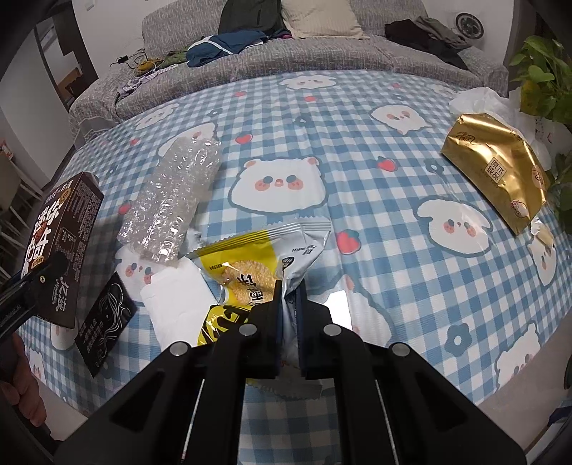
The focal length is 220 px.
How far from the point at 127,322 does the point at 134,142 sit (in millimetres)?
332

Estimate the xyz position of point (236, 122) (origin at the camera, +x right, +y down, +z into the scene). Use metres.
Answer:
(-0.082, -0.164, 0.293)

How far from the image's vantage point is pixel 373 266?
0.173 m

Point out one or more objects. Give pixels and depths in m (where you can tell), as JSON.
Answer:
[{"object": "folded white tissue", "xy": [174, 300], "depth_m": 0.165}, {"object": "yellow-and-silver foil snack wrapper", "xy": [264, 257], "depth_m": 0.119}, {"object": "gold foil tissue pack", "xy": [497, 168]}, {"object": "small flat black sachet", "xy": [103, 322]}, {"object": "clear crumpled bubble-wrap sleeve", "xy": [171, 204]}, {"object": "crumpled white plastic bag", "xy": [479, 104]}]

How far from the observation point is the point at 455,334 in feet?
0.441

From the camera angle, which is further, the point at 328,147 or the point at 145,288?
the point at 328,147

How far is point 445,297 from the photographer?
152mm

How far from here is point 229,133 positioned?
28.0cm

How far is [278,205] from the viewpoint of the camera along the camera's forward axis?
21.0 centimetres

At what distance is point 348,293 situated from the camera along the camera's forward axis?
164 mm

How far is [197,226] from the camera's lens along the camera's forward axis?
0.206 meters

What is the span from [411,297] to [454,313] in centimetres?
4.9

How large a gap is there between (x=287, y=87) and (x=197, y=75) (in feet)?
1.957

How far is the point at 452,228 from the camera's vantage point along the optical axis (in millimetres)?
183

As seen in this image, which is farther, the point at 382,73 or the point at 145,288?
the point at 382,73

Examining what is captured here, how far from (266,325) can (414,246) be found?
16.0 cm

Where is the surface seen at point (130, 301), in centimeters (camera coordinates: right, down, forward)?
(-15.9, 6.8, 16.8)

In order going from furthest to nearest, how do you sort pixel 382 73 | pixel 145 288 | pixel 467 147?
pixel 382 73 → pixel 467 147 → pixel 145 288
